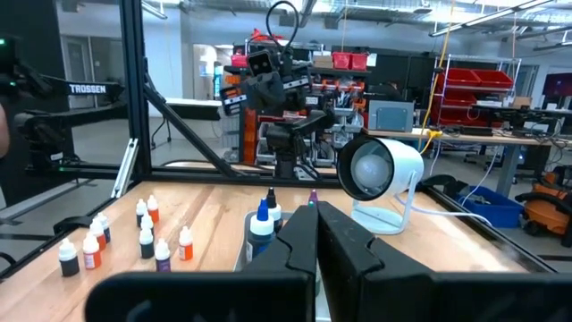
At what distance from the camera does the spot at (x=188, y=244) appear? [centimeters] Maybe 41.6 cm.
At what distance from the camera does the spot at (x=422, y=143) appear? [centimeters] Maybe 232.9 cm.
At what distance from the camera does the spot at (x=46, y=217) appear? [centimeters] Maybe 213.0 cm.
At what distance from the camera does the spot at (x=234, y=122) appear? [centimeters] Maybe 270.9 cm.
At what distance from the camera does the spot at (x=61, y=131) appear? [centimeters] Maybe 70.7 cm.
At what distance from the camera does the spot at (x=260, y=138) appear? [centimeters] Maybe 255.4 cm.
